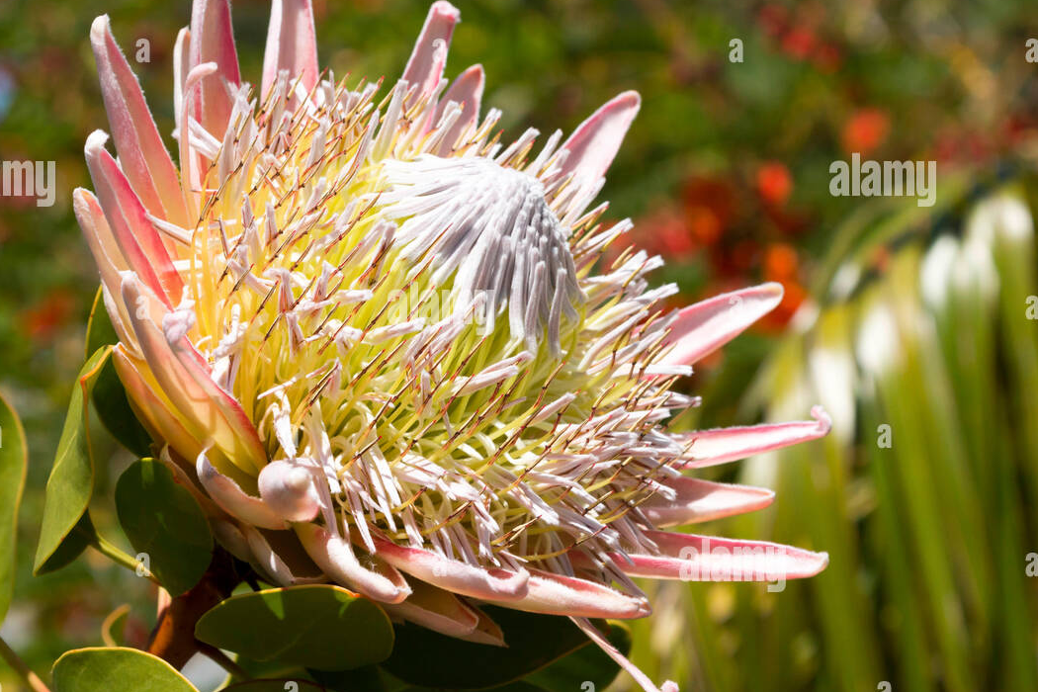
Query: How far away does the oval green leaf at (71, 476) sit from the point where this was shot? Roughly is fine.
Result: 13 in
